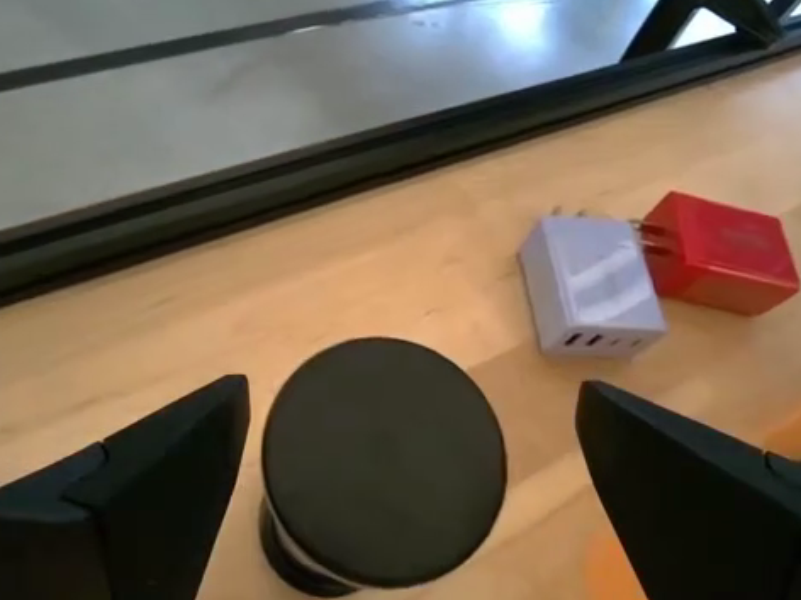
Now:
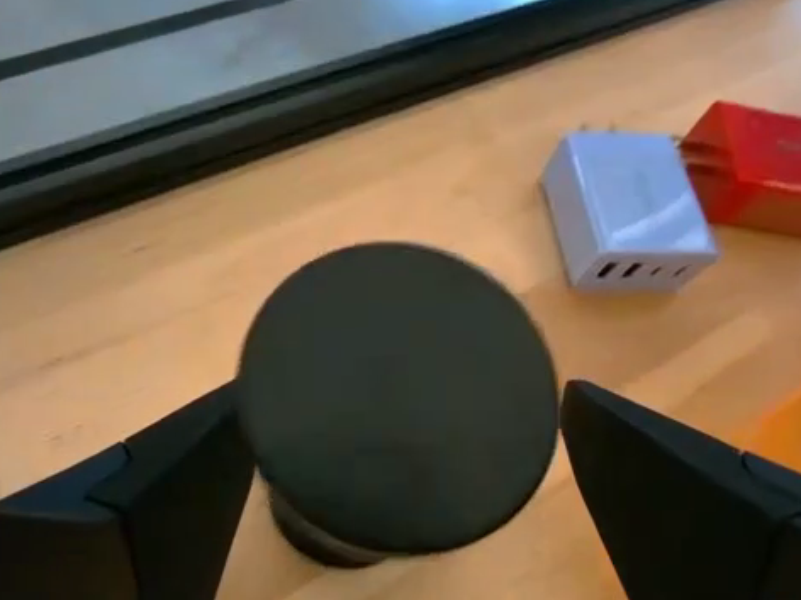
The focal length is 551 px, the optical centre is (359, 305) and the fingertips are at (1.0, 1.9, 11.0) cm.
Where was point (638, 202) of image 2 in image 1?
[602, 281]
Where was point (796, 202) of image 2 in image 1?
[735, 284]
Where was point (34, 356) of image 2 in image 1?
[71, 398]
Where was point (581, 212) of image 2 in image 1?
[553, 289]
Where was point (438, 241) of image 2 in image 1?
[428, 306]
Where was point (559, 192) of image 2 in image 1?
[534, 268]
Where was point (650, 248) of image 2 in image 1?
[611, 323]
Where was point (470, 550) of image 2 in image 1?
[430, 586]
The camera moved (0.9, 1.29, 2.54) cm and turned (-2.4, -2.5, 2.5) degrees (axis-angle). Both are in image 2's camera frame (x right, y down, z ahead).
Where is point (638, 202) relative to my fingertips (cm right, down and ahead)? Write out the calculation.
Same point in image 1: (602, 281)
Lens distortion: small
Without the rotation = (602, 281) rotated by (2.4, 2.5, -2.5) degrees = (630, 246)
Shift in y = 246 - 202 = 44 px
Pixels from centre = 246 - 305 = -59 px
Depth = (focal length × move down - pixels from centre × move ahead) / shift = (551 × 1.29 - (-59) × 2.54) / 44 = (710.79 - (-149.86)) / 44 = 860.65 / 44 = 19.6 cm
Right of the camera = (x - centre x) × depth / focal length = (638 - 359) × 19.6 / 551 = 9.9 cm
Down from the camera = (y - centre y) × depth / focal length = (202 - 305) × 19.6 / 551 = -3.7 cm
Offset = (right, down, depth) - fingertips = (9.9, -3.7, 19.6) - (1.0, 1.9, 11.0) = (8.9, -5.6, 8.6) cm
Between the fingers? no
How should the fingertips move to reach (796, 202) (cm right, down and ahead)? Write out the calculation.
Same point in image 1: (735, 284)
Lens distortion: small
Without the rotation = (735, 284) rotated by (2.4, 2.5, -2.5) degrees = (771, 242)
Shift in y = 242 - 202 = 40 px
Pixels from centre = 242 - 305 = -63 px
Depth = (focal length × move down - pixels from centre × move ahead) / shift = (551 × 1.29 - (-63) × 2.54) / 40 = (710.79 - (-160.02)) / 40 = 870.81 / 40 = 21.8 cm
Right of the camera ≈ 17.5 cm
Down from the camera ≈ -4.1 cm
Offset = (right, down, depth) - fingertips = (17.5, -4.1, 21.8) - (1.0, 1.9, 11.0) = (16.5, -6.0, 10.8) cm
Between the fingers? no
